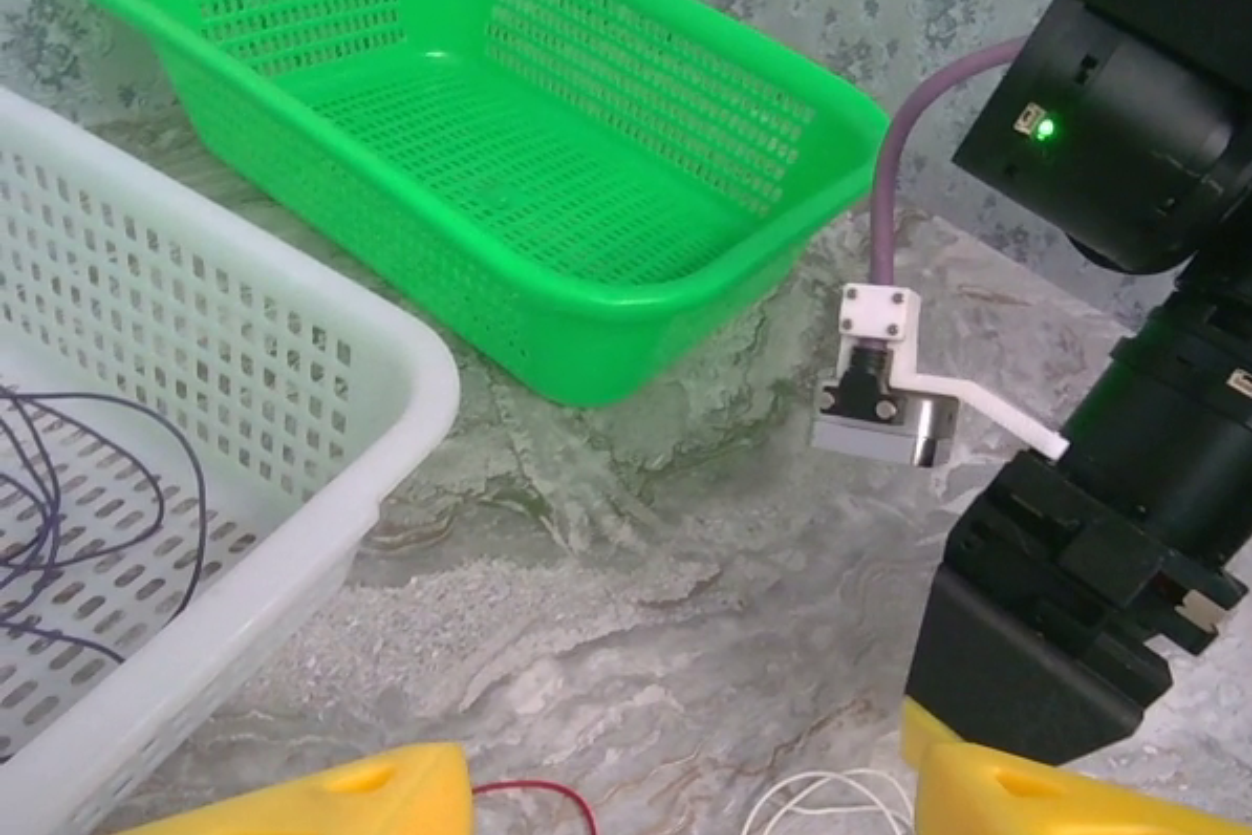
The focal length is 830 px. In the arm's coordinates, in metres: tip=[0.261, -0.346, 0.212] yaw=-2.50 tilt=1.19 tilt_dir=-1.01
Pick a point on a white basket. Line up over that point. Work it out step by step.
White basket: pixel (309, 393)
Going straight down, the gripper lands: below the picture
Offset right in the picture: about -0.109 m
Offset up in the picture: about 0.171 m
Picture right, in the arm's axes = (cos(yaw), sin(yaw)) = (cos(-2.50), sin(-2.50)) = (-0.801, -0.598)
Picture up, in the arm's axes = (-sin(yaw), cos(yaw)) = (0.598, -0.801)
Move = offset right * picture right + offset up * picture up = -0.109 * (-0.801, -0.598) + 0.171 * (0.598, -0.801) = (0.190, -0.072) m
New position = tip + move = (0.261, -0.346) + (0.190, -0.072) = (0.451, -0.418) m
Distance to move = sqrt(0.190^2 + (-0.072)^2) = 0.203 m
Lined up to begin with (within 0.02 m)? 0.203 >= 0.02, so no
